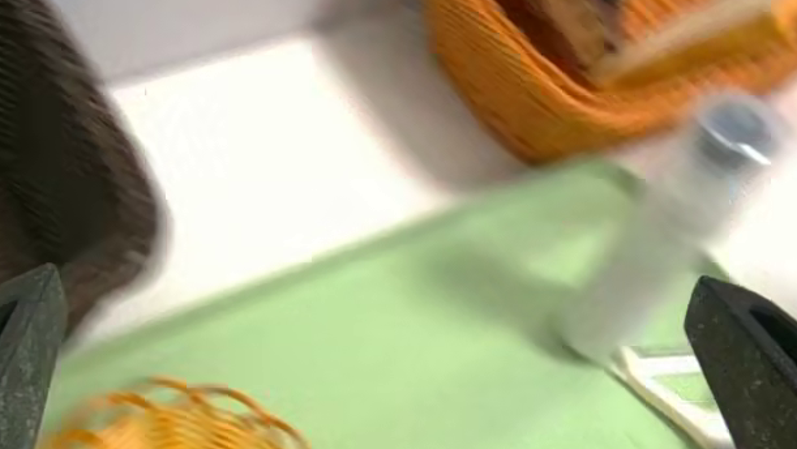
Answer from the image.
- estimated width of the bottle @ (x=725, y=146): 32 mm
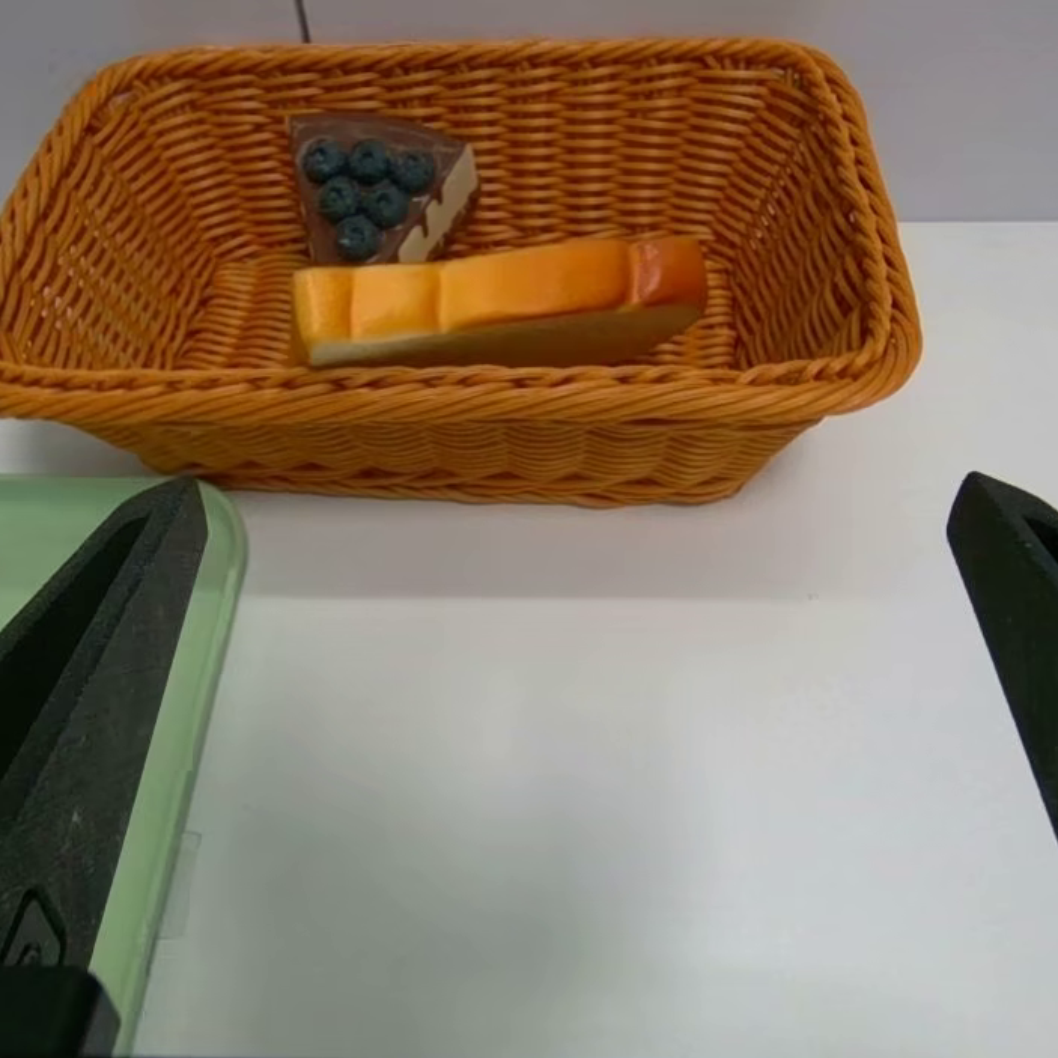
- estimated width of the cake slice @ (x=572, y=303): 31 mm
